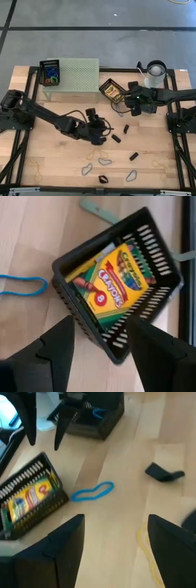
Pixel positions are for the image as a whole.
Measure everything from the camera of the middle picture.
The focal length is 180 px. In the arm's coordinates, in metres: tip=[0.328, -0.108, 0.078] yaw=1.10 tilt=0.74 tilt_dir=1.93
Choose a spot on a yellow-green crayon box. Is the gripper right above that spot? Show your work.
Yellow-green crayon box: at (115, 282)
Going straight down, the gripper lands at: (49, 322)
Gap right in the picture: about 0.073 m
Gap up in the picture: about 0.048 m
Picture right, in the arm's axes = (cos(yaw), sin(yaw)) = (cos(1.10), sin(1.10)) = (0.454, 0.891)
Picture up, in the arm's axes = (-sin(yaw), cos(yaw)) = (-0.891, 0.454)
Move = gap right * picture right + gap up * picture up = 0.073 * (0.454, 0.891) + 0.048 * (-0.891, 0.454) = (-0.010, 0.087) m
New position = tip + move = (0.328, -0.108) + (-0.010, 0.087) = (0.318, -0.021) m
Distance to move = sqrt((-0.010)^2 + 0.087^2) = 0.088 m
Lined up (within 0.02 m)? 0.088 >= 0.02, so no
